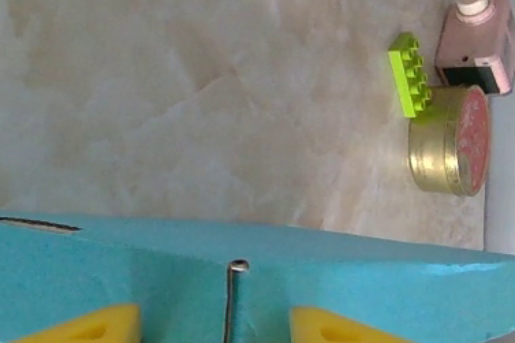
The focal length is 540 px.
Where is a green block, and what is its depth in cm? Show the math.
Location: (409, 75)
Opposite edges: (399, 35), (419, 114)
Apparent span = √((419 − 399)² + (114 − 35)²) = 81 px
True span ≈ 6.8 cm
Depth = focal length × true span / apparent span = 540 × 6.8 / 81 = 45.3 cm
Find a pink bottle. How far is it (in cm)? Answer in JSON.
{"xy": [477, 45], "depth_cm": 47.6}
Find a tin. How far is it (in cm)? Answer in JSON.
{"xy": [450, 140], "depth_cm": 43.9}
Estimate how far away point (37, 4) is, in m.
0.198
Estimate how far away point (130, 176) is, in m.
0.233
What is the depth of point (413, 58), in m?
0.426
